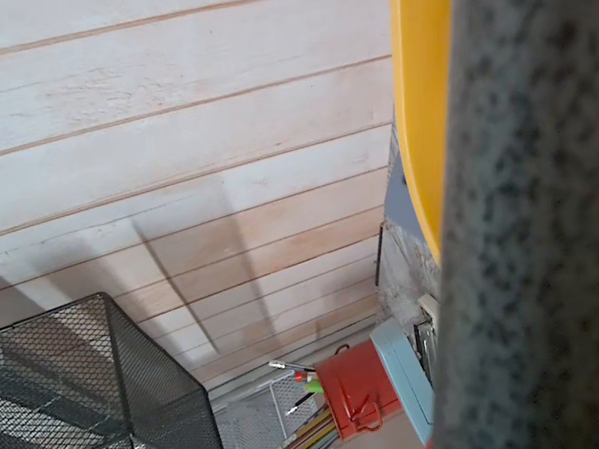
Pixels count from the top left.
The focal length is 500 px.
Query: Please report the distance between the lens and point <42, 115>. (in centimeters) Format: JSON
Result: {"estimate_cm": 36.1}
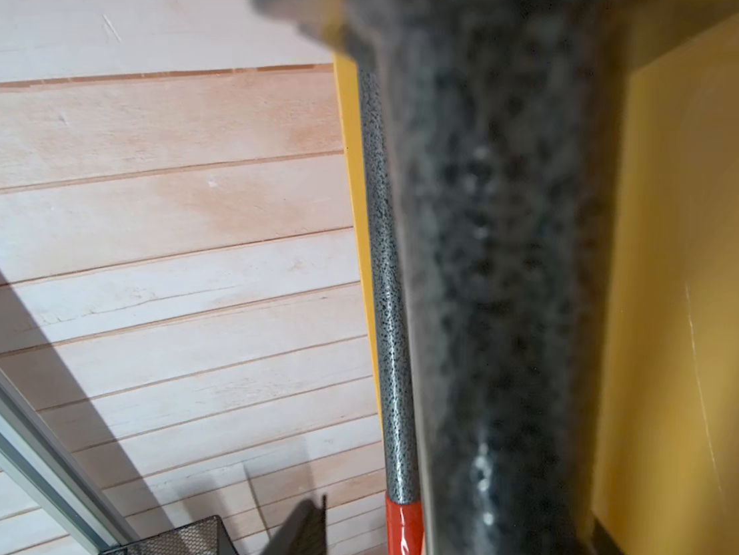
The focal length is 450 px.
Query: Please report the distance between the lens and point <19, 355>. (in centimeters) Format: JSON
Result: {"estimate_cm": 45.0}
